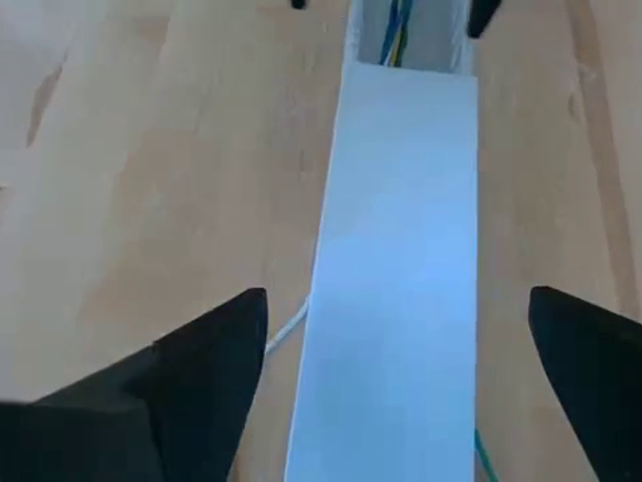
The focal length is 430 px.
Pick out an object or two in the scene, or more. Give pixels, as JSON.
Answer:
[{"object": "cover", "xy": [395, 241]}]

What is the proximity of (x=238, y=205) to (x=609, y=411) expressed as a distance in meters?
0.15

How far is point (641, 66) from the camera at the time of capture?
0.726 feet

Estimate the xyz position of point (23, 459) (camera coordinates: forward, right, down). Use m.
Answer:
(0.042, -0.027, 0.020)

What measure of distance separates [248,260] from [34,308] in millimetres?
81

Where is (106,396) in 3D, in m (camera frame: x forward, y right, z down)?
(0.061, -0.029, 0.021)

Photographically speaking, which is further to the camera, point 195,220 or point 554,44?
point 554,44

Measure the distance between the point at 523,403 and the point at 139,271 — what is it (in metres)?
0.16

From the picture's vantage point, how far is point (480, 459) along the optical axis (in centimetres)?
14.9

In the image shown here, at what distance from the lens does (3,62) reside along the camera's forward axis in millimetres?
219

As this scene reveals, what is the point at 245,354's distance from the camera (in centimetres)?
9.3

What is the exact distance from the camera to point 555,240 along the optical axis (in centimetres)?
18.4

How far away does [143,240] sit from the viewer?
18.4cm

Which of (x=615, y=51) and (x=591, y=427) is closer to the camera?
(x=591, y=427)

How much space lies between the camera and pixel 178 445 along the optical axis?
0.07m

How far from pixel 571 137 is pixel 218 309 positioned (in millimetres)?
193

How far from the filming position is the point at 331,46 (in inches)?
8.82

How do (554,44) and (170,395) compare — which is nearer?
(170,395)
